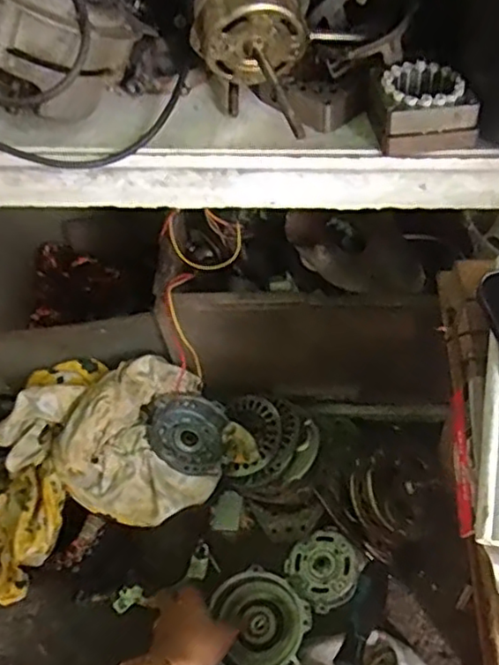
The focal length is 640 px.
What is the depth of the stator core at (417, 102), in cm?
47.1
